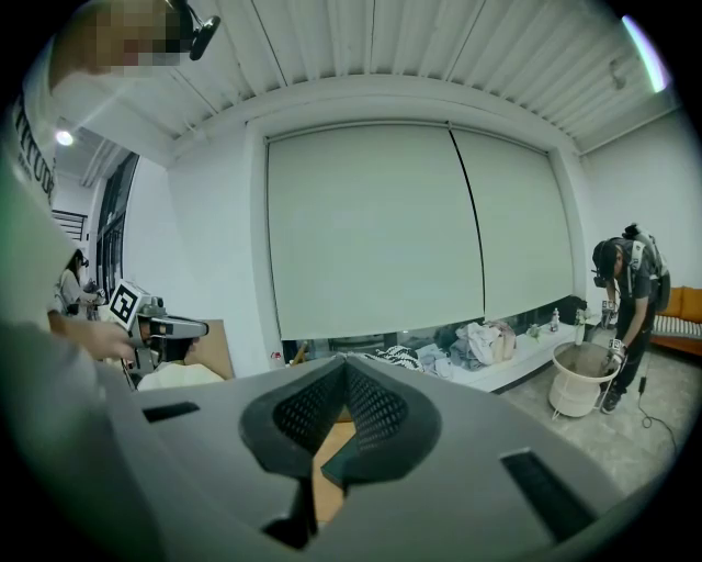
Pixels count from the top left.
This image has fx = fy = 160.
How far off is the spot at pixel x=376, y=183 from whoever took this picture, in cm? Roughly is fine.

122 cm

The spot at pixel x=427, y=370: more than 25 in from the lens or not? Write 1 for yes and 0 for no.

1

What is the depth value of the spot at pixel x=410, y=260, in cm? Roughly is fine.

122 cm

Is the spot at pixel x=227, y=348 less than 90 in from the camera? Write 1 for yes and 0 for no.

1

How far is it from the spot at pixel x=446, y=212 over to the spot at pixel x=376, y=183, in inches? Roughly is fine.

24 in

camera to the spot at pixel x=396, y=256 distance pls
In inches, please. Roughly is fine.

48 in

